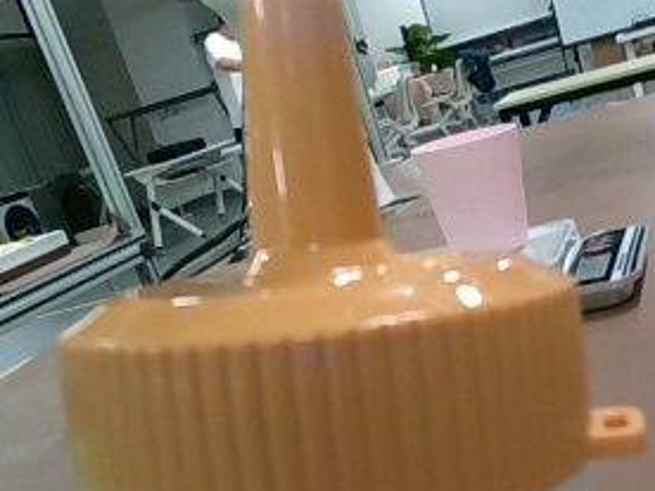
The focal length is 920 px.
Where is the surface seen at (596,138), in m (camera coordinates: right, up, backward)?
(0.405, 0.163, -1.370)

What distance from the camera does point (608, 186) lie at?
981 millimetres

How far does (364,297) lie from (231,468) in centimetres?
1.9

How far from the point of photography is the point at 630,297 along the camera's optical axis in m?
0.576

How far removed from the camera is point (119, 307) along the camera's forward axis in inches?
3.65

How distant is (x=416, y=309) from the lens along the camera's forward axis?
3.21 inches

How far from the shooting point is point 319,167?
9.6 centimetres

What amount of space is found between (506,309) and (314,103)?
0.030 metres

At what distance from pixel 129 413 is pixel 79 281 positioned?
1.991 metres

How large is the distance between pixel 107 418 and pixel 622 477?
313 millimetres

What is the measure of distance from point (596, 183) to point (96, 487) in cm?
98.8

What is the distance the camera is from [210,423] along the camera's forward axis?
0.081 meters

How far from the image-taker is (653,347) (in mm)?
482

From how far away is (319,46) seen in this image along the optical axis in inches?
3.85

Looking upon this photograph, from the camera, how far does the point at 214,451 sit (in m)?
0.081

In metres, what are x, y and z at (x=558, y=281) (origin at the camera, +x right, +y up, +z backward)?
(0.023, -0.003, -0.090)

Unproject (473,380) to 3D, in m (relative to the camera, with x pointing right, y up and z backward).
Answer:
(0.013, -0.012, -0.081)
